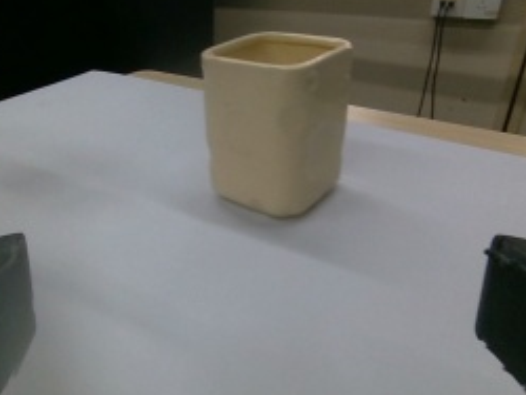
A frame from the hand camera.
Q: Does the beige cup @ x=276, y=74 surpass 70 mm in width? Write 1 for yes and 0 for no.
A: 1
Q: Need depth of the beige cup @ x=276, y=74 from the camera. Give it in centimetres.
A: Roughly 26.5 cm
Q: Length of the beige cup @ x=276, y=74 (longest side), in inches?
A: Roughly 5.3 in
